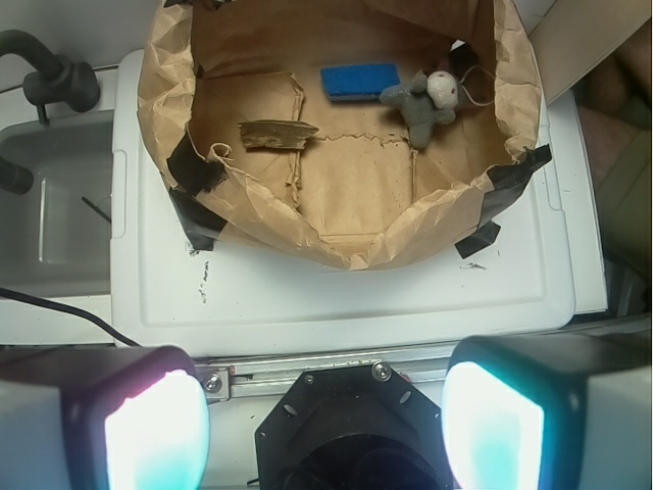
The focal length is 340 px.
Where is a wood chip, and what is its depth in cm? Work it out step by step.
Pixel: (277, 134)
Endpoints: (277, 149), (278, 120)
Size in pixels = √((278 - 277)² + (149 - 120)²) = 29 px
Real size ≈ 2.5 cm
Distance from the camera = focal length · real size / size in pixels = 340 · 2.5 / 29 = 29.3 cm
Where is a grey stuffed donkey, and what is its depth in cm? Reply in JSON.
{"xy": [424, 97], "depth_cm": 26.4}
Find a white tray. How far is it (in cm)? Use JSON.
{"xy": [337, 296], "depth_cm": 29.3}
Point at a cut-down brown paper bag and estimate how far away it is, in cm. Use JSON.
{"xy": [347, 240], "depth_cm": 29.4}
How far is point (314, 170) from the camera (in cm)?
30.3
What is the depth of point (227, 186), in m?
0.18
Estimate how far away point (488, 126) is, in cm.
26.4
